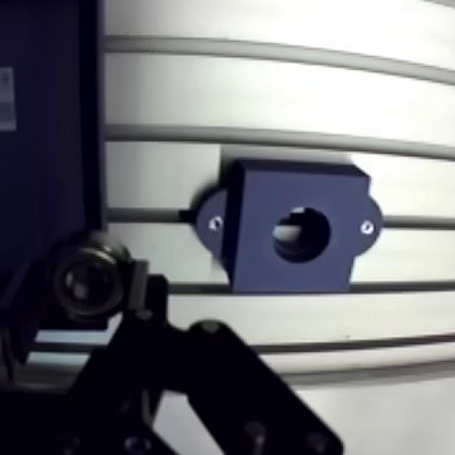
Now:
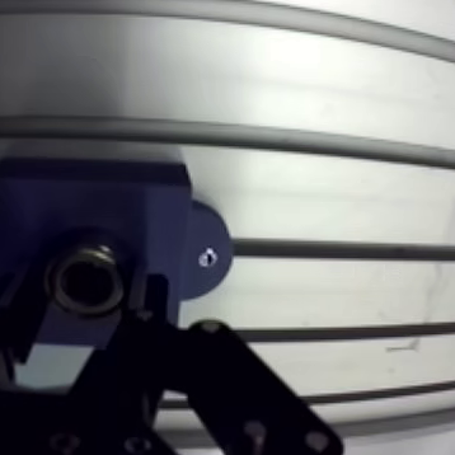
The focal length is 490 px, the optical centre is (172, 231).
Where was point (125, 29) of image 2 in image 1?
[321, 75]
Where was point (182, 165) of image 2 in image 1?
[353, 165]
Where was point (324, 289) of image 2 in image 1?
[429, 251]
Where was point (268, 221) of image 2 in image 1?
[398, 203]
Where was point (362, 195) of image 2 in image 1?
[454, 185]
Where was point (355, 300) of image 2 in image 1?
[448, 259]
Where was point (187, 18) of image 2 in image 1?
[358, 70]
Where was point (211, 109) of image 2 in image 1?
[370, 129]
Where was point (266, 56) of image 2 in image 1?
[401, 95]
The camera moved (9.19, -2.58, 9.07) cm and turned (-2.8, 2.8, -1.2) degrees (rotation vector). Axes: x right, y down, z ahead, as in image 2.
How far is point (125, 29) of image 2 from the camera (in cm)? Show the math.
In image 1: (321, 75)
Lens distortion: too large to triangulate
Estimated depth: about 16.8 cm
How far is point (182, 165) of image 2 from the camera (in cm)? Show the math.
In image 1: (353, 165)
Lens distortion: too large to triangulate
Estimated depth: about 18.9 cm
